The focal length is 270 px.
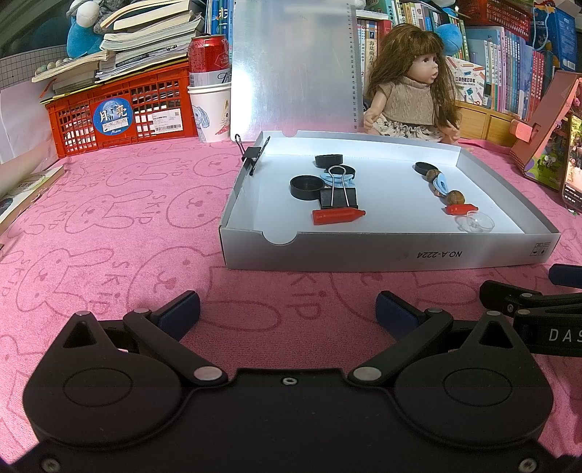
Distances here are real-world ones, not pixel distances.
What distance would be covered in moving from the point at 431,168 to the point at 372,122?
0.482ft

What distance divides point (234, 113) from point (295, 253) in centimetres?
31.8

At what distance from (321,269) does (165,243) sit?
0.126 metres

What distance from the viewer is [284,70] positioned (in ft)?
1.316

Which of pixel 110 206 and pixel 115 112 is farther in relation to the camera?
pixel 115 112

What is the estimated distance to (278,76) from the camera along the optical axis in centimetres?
40.2

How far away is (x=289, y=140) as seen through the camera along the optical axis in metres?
0.350

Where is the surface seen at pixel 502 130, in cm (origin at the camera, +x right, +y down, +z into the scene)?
(50.9, -23.7, 46.8)

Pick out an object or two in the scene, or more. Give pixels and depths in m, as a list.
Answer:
- standing metal sheet (291,69): 0.402 m
- shallow grey box lid (363,251): 0.168 m
- red crate (120,113): 0.430 m
- black binder clip (339,196): 0.244 m
- paper cup (210,114): 0.400 m

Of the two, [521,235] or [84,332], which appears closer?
[84,332]

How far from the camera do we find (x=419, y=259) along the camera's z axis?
172 mm

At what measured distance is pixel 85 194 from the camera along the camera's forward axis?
0.283 metres

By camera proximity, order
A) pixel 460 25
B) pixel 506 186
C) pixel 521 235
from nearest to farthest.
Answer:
pixel 521 235
pixel 506 186
pixel 460 25

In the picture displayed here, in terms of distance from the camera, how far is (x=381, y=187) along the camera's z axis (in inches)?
11.12

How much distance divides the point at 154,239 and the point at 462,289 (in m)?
0.244

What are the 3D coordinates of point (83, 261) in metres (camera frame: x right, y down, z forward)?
(-0.177, 0.027, 0.183)

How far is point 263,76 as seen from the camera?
39.7cm

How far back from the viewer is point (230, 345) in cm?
13.6
